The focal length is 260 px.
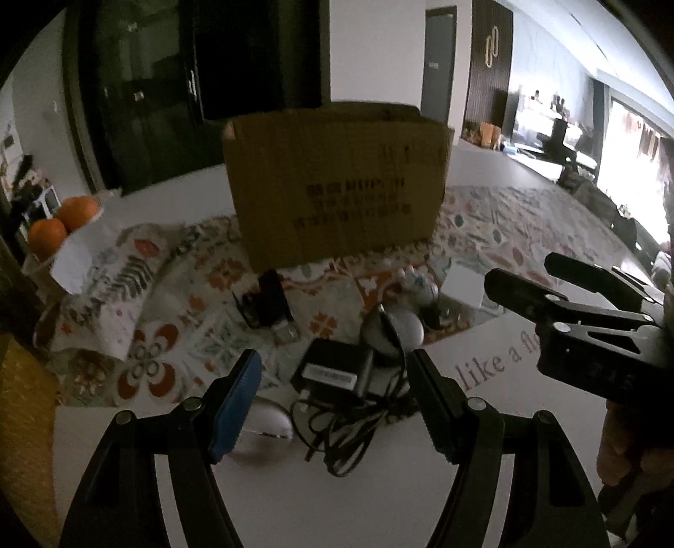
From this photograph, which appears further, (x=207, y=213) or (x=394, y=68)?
(x=394, y=68)

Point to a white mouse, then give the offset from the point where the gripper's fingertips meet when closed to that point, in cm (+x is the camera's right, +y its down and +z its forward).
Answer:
[265, 426], offset (-4.4, 5.6, 1.6)

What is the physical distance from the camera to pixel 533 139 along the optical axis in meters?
2.310

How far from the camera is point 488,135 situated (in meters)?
1.959

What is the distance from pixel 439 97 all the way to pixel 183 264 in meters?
3.321

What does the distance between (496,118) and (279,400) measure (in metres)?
3.397

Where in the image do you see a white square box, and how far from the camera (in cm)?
[465, 287], 23.5 cm

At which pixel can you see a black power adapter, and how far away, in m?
(332, 371), 0.169 m

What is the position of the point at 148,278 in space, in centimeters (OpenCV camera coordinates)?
(-21.2, -1.0, 24.2)

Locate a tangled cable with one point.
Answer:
(349,426)

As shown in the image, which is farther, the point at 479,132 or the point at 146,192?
the point at 479,132

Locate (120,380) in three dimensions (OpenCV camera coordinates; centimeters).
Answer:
(-21.5, 9.4, 18.2)

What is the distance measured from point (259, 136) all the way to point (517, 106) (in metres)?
3.504

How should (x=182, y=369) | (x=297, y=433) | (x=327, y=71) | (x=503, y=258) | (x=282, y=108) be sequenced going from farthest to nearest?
(x=282, y=108) > (x=327, y=71) > (x=503, y=258) > (x=182, y=369) > (x=297, y=433)

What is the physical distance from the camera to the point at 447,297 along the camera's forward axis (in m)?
0.228

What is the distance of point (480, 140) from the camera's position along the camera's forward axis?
207.4 cm

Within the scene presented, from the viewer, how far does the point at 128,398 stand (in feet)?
0.557

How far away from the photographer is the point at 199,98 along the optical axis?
3.285ft

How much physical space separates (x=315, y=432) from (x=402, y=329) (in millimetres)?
103

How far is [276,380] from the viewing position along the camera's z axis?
0.197m

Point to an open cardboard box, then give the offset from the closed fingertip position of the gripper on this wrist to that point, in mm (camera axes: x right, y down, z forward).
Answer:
(337, 185), offset (3, -128, 97)

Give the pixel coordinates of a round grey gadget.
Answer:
(410,328)

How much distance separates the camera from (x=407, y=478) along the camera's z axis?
14.1 centimetres
